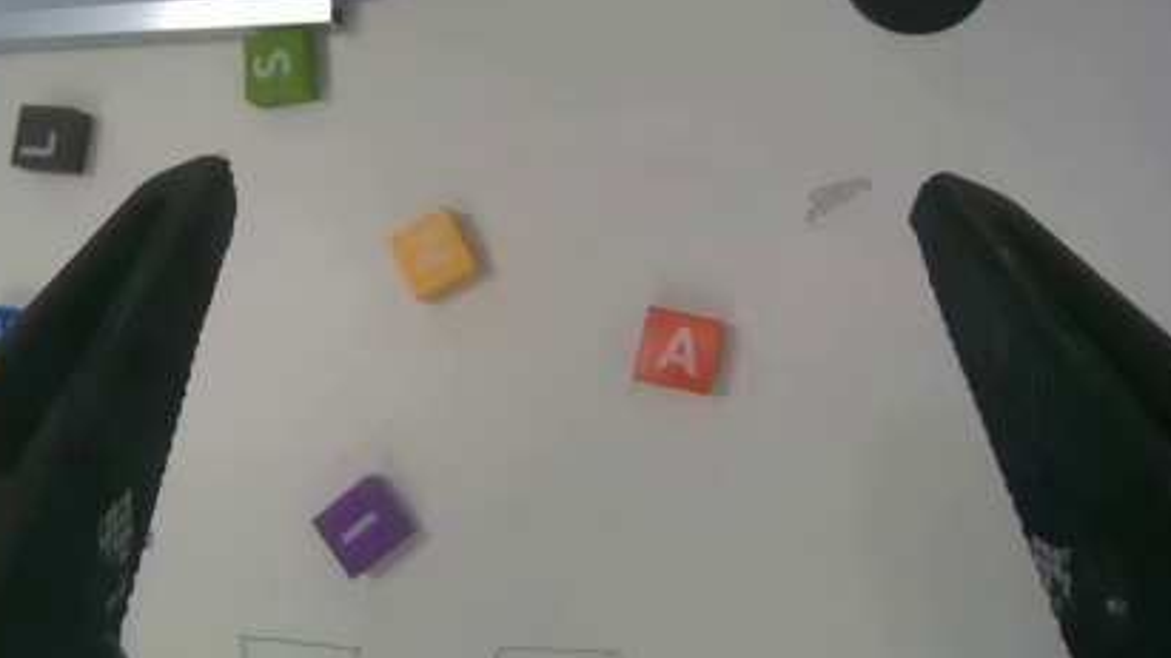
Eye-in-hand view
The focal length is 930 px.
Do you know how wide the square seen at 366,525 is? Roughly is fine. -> 34 mm
